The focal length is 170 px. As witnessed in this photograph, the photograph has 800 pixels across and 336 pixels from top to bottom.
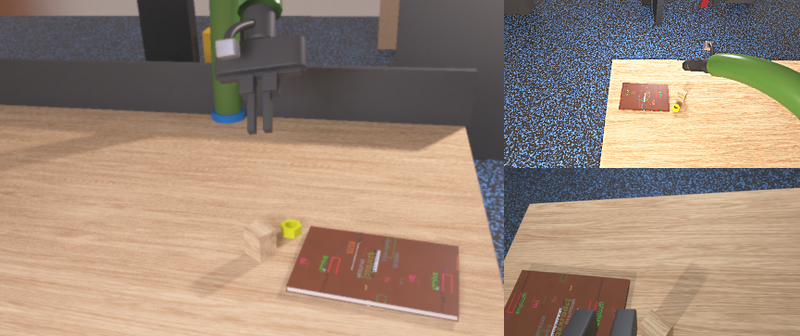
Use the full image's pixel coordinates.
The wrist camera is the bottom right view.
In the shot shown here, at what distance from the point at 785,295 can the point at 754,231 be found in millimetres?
131

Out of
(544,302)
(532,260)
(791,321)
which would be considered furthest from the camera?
(532,260)

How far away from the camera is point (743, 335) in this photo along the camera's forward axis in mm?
275

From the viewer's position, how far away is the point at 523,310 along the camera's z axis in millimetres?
334

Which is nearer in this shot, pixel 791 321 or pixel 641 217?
pixel 791 321

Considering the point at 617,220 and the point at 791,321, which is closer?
the point at 791,321

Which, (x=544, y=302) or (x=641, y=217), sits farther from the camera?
(x=641, y=217)

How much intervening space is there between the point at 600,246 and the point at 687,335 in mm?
249

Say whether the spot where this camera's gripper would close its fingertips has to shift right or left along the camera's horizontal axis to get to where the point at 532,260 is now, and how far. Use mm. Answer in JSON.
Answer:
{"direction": "left", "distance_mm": 244}

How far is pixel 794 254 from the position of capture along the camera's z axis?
0.320m

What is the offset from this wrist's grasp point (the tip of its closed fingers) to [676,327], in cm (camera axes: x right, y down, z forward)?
(6.8, 8.7, 19.1)

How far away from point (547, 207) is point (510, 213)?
4.235ft

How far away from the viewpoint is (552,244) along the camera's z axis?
0.406m

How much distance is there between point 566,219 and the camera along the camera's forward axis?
0.434m

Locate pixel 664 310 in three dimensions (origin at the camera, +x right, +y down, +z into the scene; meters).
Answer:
(0.022, 0.103, 0.309)

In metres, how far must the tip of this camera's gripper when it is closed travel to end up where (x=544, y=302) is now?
0.301

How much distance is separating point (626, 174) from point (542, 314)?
1.311 meters

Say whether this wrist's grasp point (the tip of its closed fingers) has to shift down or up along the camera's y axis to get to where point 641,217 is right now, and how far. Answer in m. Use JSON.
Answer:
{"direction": "up", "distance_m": 0.120}

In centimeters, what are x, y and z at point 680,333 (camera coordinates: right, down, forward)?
(4.8, 13.5, 28.9)

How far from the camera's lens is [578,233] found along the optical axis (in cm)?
40.9

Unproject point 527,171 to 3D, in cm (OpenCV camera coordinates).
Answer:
(-116.0, -74.8, 161.3)

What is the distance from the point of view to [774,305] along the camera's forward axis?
28.8cm

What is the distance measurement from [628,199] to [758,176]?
1.191 m

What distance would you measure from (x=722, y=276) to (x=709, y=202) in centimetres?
17.6

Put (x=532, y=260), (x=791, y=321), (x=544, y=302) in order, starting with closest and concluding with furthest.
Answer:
(x=791, y=321)
(x=544, y=302)
(x=532, y=260)

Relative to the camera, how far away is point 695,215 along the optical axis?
1.270 feet

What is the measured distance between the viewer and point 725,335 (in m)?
0.279
